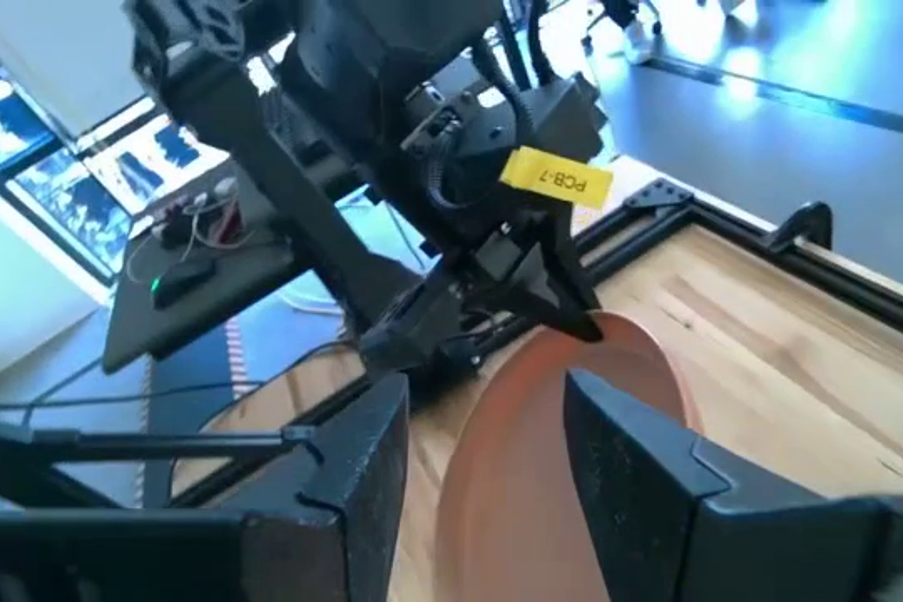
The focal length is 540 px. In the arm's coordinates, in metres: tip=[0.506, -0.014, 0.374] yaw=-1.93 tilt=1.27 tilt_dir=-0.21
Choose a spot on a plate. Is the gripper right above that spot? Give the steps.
Plate: pixel (535, 425)
Where the gripper would land: below the picture
Offset right in the picture ≈ -0.029 m
Offset up in the picture ≈ 0.125 m
Picture right, in the arm's axes = (cos(yaw), sin(yaw)) = (cos(-1.93), sin(-1.93)) = (-0.352, -0.936)
Picture up, in the arm's axes = (-sin(yaw), cos(yaw)) = (0.936, -0.352)
Move = offset right * picture right + offset up * picture up = -0.029 * (-0.352, -0.936) + 0.125 * (0.936, -0.352) = (0.127, -0.017) m
Goal = tip + move = (0.506, -0.014) + (0.127, -0.017) = (0.633, -0.031) m
Length of the move = sqrt(0.127^2 + (-0.017)^2) = 0.128 m
Lined up (within 0.02 m)? 0.128 >= 0.02, so no
